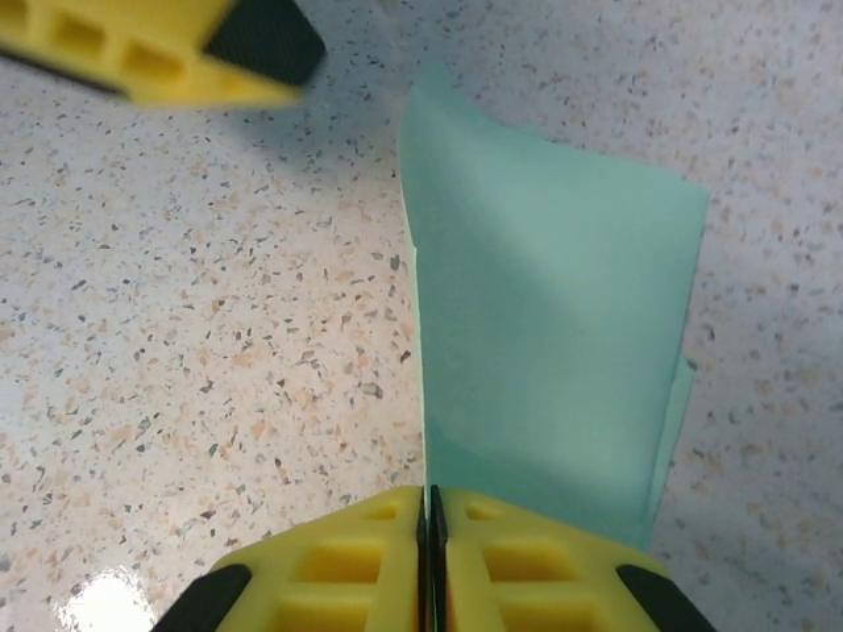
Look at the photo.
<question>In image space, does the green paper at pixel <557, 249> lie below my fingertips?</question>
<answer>No.</answer>
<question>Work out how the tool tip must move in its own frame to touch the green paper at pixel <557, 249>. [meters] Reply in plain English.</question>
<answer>0.036 m to the right, 0.027 m up and 0.069 m forward from the fingertips.</answer>
